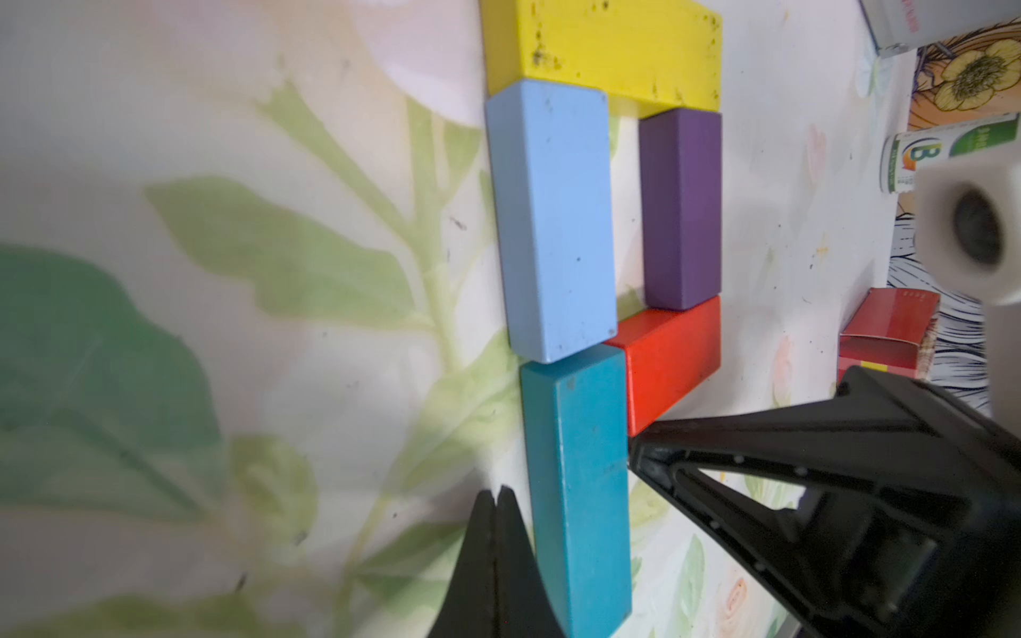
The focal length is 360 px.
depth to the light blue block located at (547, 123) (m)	0.083
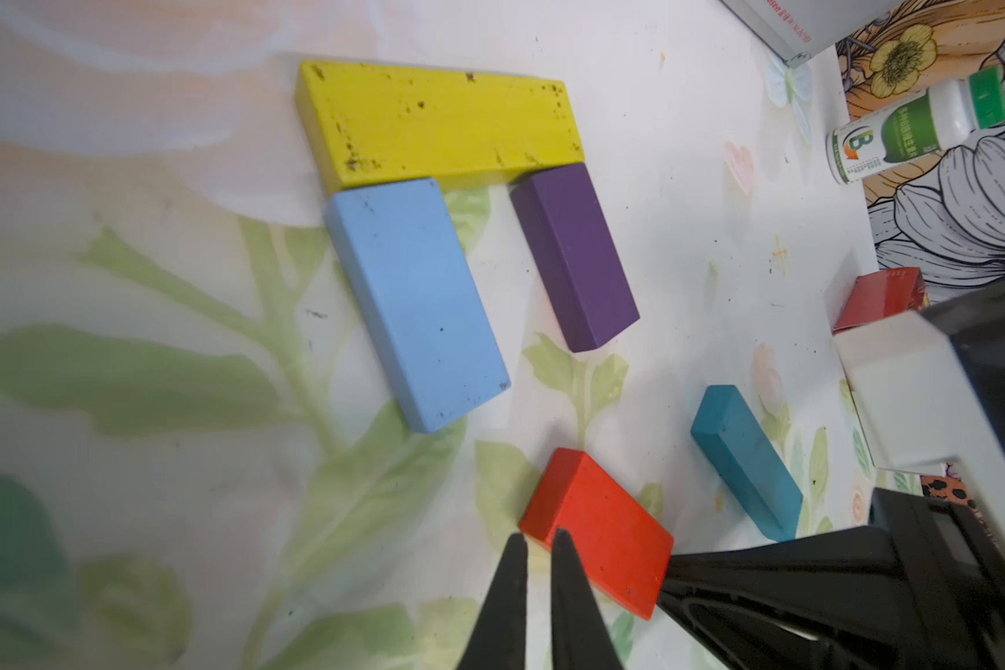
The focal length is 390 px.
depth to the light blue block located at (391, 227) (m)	0.102
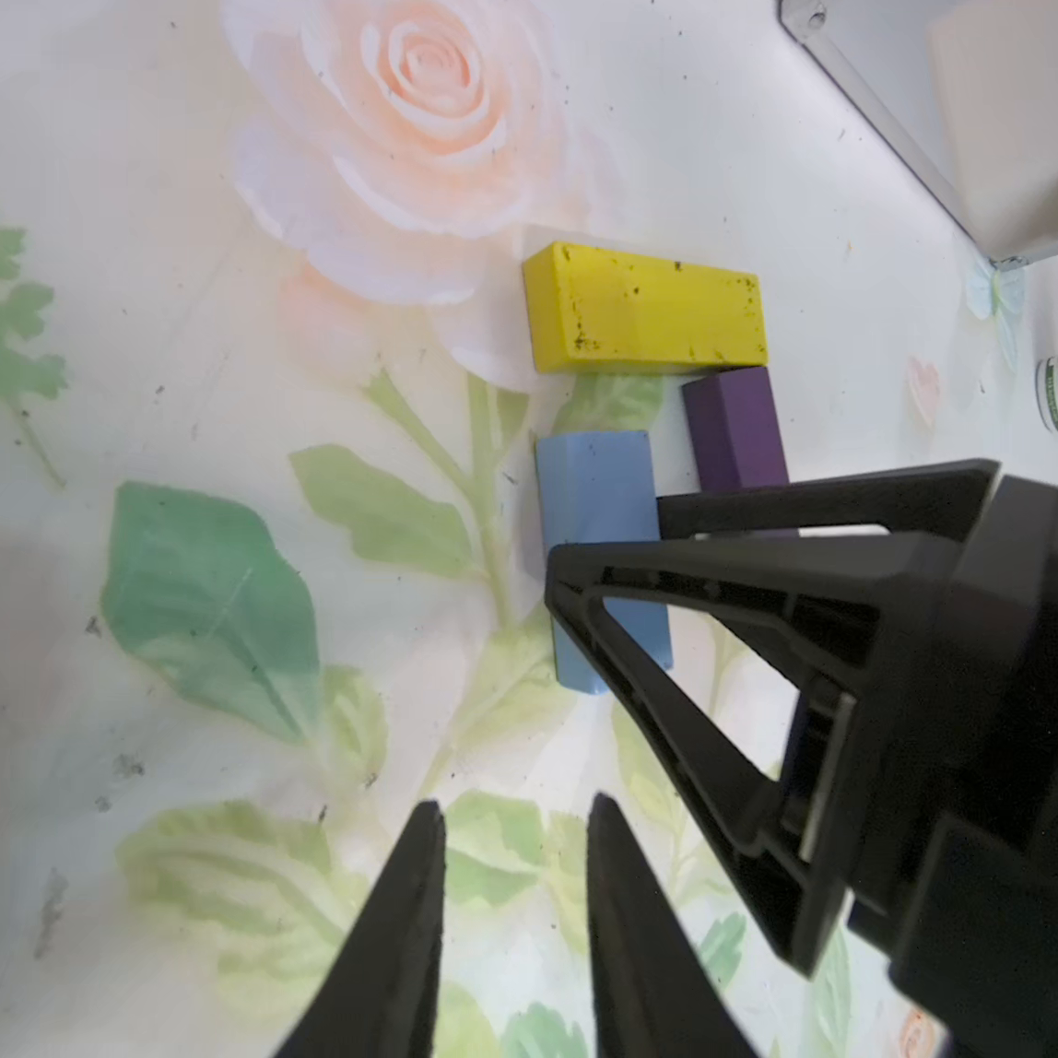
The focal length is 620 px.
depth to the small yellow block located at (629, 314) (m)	0.170
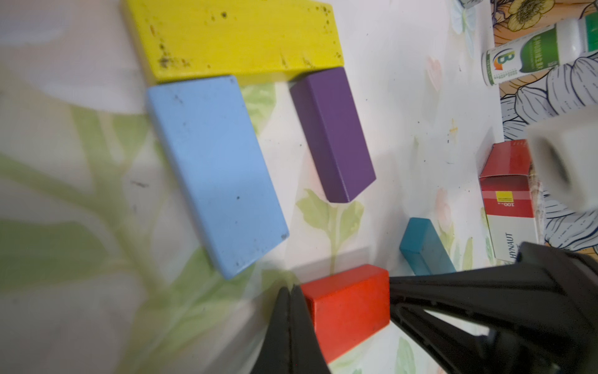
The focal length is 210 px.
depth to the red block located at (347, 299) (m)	0.105
